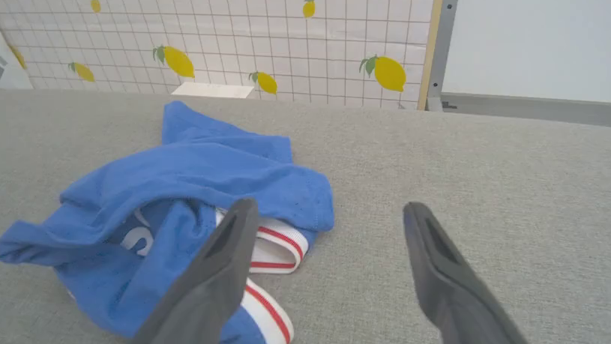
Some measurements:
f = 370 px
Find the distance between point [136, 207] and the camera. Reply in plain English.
I'd estimate 21.5 centimeters.

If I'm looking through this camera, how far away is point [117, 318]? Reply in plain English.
It's 20.0 centimeters away.

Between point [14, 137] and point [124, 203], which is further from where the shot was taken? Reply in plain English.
It's point [14, 137].

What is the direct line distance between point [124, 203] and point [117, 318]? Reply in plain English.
Approximately 6.3 centimeters.

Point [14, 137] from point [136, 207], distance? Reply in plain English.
approx 31.9 centimeters

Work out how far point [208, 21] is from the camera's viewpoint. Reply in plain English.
Roughly 87.1 centimeters from the viewpoint.

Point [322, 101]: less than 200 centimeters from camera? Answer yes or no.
Yes

